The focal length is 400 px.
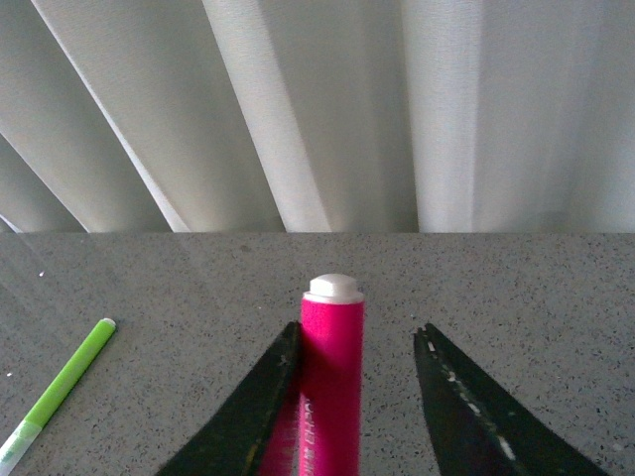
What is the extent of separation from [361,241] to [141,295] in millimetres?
231

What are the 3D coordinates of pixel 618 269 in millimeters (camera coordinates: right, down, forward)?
(224, 20, 292)

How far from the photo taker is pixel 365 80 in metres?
0.338

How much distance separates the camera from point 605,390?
23.2 centimetres

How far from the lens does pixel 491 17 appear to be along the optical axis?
23.1cm

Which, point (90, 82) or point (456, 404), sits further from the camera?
point (90, 82)

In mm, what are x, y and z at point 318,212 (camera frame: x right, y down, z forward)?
(1, -29, 385)

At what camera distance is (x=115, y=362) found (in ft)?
1.132

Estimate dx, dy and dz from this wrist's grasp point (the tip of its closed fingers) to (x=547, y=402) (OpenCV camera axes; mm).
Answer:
(130, 73, 135)

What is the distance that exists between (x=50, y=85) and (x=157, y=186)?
0.141 metres

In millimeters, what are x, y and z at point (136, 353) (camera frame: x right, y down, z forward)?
(-160, 98, 347)

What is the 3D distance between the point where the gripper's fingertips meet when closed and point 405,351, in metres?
0.200

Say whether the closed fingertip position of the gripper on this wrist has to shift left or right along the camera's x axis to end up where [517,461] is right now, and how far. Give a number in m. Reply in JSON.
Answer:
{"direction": "right", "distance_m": 0.021}

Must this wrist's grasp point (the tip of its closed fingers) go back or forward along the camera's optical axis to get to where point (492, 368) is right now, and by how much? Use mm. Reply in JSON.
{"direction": "forward", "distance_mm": 159}

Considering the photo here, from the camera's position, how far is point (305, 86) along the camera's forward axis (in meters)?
0.303

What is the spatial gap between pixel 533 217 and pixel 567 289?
0.335 feet

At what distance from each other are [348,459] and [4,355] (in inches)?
17.26

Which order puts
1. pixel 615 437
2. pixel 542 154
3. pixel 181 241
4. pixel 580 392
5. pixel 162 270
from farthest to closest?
1. pixel 181 241
2. pixel 162 270
3. pixel 542 154
4. pixel 580 392
5. pixel 615 437

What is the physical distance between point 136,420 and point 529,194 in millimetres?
376

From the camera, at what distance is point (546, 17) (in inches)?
9.70

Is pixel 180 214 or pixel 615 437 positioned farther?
pixel 180 214

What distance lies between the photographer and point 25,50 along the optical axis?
36.8 centimetres

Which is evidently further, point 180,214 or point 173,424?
point 180,214

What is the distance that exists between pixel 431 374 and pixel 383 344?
214 millimetres

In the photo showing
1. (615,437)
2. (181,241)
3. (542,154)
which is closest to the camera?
(615,437)

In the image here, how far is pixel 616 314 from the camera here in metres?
0.265

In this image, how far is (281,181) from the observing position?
36.6 centimetres
